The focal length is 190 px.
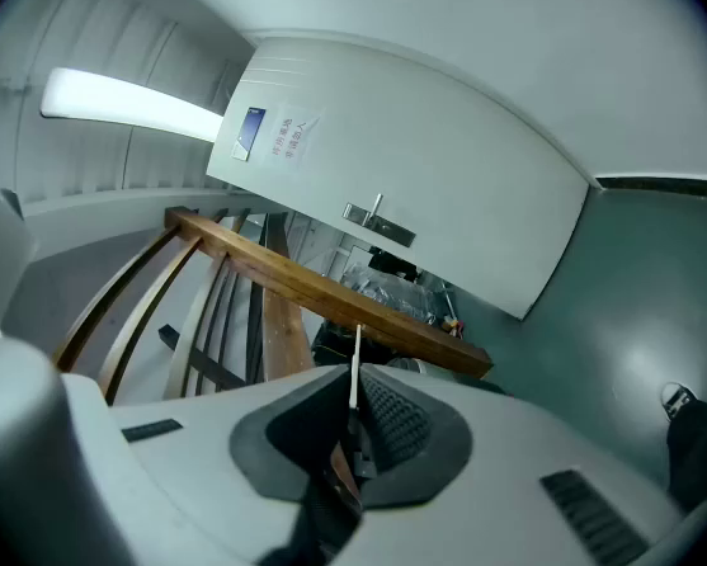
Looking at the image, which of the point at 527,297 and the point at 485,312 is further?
the point at 485,312

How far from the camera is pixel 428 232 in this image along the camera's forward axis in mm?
834

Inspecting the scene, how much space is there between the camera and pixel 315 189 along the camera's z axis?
843 mm

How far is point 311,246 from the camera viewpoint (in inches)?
195.10

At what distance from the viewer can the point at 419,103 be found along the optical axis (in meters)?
0.63

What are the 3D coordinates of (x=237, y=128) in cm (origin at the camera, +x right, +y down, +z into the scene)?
(-62.9, -83.1, 76.8)

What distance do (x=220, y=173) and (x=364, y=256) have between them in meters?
4.69

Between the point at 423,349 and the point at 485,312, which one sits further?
the point at 485,312

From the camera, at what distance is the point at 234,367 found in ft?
6.08

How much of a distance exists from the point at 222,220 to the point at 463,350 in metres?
2.33

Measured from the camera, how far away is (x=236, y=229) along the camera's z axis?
4.452ft

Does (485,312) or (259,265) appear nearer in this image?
(259,265)

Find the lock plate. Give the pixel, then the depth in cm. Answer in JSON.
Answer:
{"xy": [378, 220], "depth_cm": 85.0}

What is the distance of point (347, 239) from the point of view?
17.690ft

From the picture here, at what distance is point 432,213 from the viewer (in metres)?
0.80

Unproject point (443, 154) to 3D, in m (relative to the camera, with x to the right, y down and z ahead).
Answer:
(0.397, -0.562, 0.697)

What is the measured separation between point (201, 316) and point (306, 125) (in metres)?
0.94

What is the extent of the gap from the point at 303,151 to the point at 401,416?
101.7 cm
